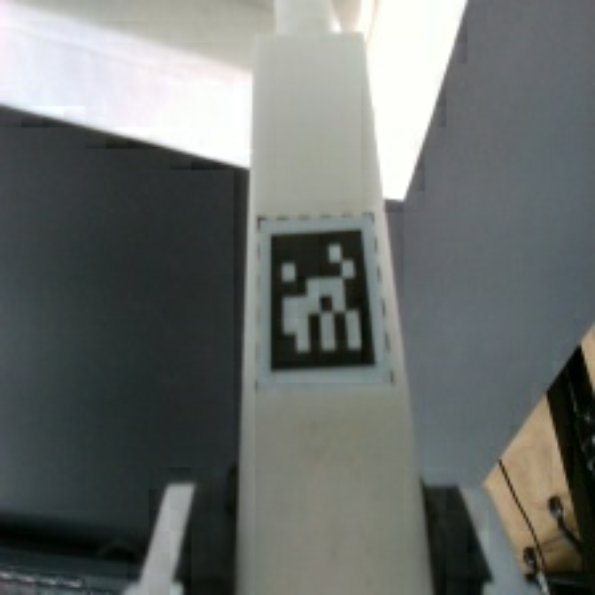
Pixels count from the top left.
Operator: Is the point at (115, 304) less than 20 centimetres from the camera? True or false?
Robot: false
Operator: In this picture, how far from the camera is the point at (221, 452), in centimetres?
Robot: 34.3 centimetres, roughly.
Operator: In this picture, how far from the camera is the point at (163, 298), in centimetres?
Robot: I'd say 25.7 centimetres.
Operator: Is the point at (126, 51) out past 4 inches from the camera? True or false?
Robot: true
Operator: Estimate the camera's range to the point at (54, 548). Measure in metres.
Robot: Approximately 0.429 metres.
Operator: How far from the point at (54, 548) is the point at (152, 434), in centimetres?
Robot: My estimate is 18.8 centimetres.
